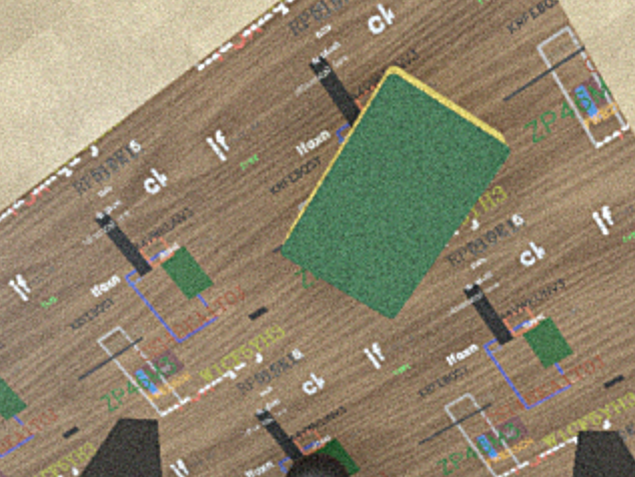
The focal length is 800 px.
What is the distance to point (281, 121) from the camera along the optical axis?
1.456 ft

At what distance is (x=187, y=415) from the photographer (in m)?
0.51

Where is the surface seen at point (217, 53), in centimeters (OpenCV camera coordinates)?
(-5.3, -9.8, 43.6)

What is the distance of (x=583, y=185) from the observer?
1.434 ft

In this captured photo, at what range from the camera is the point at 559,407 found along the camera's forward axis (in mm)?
480

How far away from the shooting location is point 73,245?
0.48 metres

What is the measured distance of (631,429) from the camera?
1.575ft

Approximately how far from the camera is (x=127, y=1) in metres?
1.18

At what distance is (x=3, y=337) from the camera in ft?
1.66
